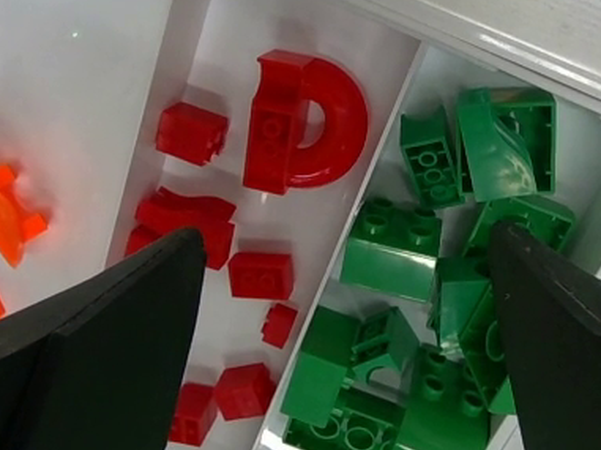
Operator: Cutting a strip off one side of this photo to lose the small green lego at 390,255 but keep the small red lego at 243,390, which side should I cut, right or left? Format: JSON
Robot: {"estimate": "right"}
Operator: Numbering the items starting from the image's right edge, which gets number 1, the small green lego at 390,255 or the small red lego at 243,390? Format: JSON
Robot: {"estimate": "the small green lego"}
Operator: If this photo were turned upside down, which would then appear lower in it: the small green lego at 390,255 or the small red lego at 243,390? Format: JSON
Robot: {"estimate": "the small green lego"}
